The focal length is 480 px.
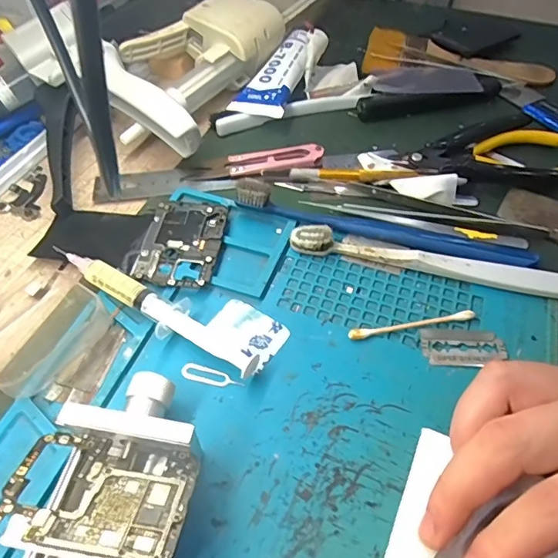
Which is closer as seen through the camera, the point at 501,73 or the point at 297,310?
the point at 297,310

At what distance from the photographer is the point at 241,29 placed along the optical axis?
0.380 m

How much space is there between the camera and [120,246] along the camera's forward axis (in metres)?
0.295

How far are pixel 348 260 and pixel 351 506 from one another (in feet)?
0.458

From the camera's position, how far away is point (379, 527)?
0.657 ft

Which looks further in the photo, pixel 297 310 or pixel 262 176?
pixel 262 176

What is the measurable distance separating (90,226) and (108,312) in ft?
0.239

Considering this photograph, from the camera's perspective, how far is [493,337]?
25.5 centimetres

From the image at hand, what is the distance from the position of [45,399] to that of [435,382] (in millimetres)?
194

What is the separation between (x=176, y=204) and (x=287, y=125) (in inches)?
4.83

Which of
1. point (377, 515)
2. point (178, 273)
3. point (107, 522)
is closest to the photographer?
point (107, 522)

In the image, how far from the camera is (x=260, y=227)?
1.023 feet

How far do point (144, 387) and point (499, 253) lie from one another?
0.697 ft

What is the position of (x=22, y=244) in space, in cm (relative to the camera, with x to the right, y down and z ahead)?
(-16.5, -2.2, 30.8)

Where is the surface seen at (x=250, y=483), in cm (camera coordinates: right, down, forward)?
(-1.3, 9.1, 21.2)

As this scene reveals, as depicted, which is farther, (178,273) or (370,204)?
(370,204)

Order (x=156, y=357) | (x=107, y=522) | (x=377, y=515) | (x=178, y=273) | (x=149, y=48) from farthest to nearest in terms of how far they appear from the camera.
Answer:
(x=149, y=48) → (x=178, y=273) → (x=156, y=357) → (x=377, y=515) → (x=107, y=522)

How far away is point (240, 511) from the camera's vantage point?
0.205 m

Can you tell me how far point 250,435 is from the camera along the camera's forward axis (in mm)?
225

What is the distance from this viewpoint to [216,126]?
37.0 centimetres

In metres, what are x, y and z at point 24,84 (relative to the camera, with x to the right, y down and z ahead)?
(-0.184, -0.140, 0.345)

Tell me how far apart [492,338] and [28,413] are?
237 mm

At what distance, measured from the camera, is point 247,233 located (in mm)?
306
